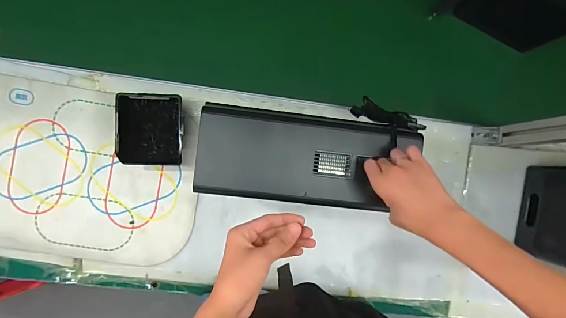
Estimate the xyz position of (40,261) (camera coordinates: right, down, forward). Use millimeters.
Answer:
(-495, 208, 668)

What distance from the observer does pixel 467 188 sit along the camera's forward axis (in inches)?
29.27

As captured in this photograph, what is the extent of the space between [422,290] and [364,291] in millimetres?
129

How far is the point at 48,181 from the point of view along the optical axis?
664mm

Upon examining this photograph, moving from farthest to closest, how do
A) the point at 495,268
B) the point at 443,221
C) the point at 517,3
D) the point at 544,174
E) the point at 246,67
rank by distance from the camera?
the point at 246,67 > the point at 544,174 > the point at 517,3 > the point at 443,221 > the point at 495,268

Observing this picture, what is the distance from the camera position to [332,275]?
71.5 centimetres

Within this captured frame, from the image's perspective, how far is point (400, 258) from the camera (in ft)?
2.263

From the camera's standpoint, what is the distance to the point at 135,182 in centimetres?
67.2

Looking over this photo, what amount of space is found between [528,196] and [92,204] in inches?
36.39

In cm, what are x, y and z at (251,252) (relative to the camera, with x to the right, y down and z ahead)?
(-3.6, 10.7, 37.9)

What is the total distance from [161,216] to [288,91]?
30.09 inches

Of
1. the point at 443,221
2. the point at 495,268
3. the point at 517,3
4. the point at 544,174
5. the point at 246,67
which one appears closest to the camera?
the point at 495,268

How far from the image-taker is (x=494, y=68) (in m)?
0.764

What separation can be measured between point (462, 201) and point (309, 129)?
0.460 meters

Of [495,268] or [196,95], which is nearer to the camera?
[495,268]

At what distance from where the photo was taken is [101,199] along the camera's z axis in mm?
669

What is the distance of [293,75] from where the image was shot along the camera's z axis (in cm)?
125.2

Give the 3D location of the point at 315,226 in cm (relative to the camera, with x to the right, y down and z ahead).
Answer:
(6.9, 14.3, 70.8)

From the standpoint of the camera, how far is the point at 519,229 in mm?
727

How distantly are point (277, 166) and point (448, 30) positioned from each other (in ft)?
1.771

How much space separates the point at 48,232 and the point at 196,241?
11.59 inches

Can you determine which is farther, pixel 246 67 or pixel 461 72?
pixel 246 67

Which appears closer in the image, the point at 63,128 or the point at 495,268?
the point at 495,268
